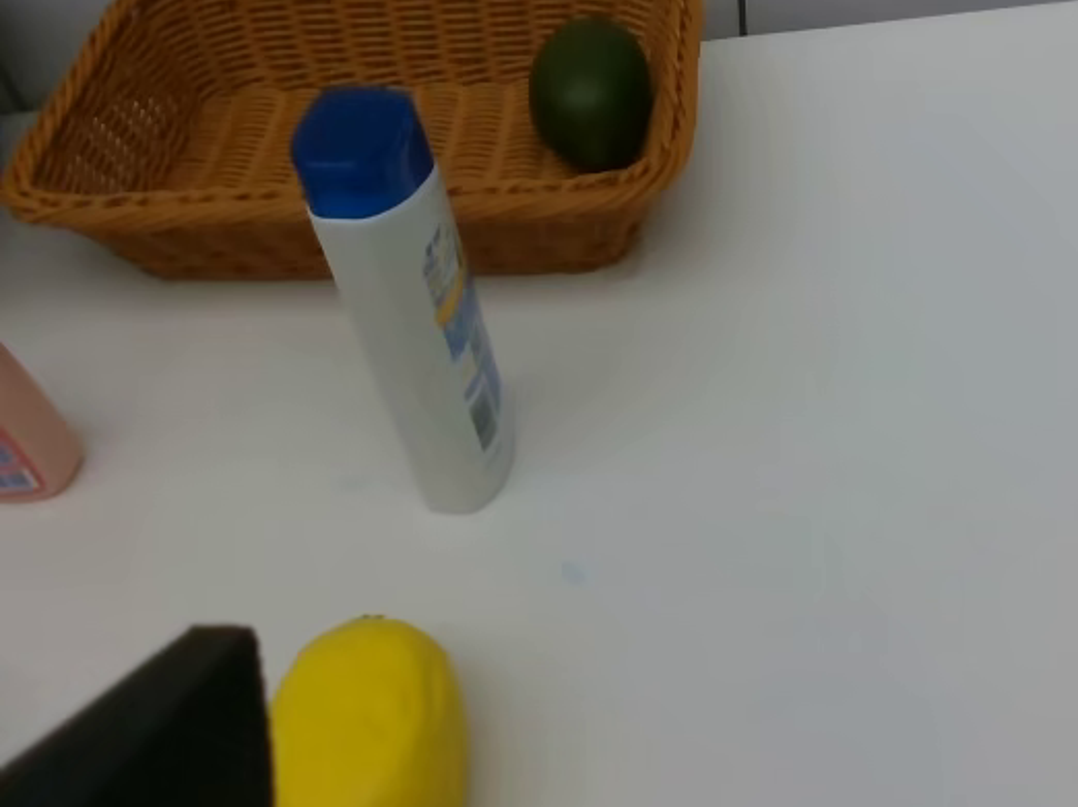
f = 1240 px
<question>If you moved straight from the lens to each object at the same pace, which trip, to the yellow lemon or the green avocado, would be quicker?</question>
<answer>The yellow lemon</answer>
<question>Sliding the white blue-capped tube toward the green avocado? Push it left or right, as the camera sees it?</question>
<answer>Right</answer>
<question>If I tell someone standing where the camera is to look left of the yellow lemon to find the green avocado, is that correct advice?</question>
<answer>No</answer>
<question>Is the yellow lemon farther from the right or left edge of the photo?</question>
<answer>Right</answer>
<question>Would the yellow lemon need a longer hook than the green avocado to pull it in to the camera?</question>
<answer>No</answer>
